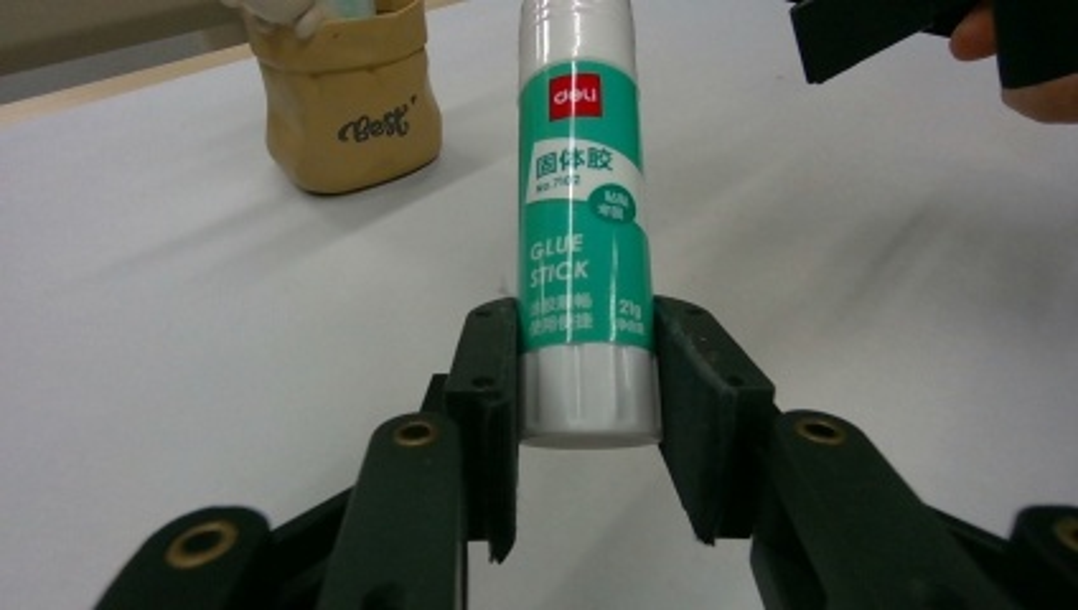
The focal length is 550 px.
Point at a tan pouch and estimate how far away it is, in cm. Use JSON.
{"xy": [349, 108], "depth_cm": 24.0}
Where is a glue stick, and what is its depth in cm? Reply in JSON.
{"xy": [586, 217], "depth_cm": 8.8}
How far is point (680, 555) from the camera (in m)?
0.148
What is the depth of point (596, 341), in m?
0.081
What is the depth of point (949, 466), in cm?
16.7
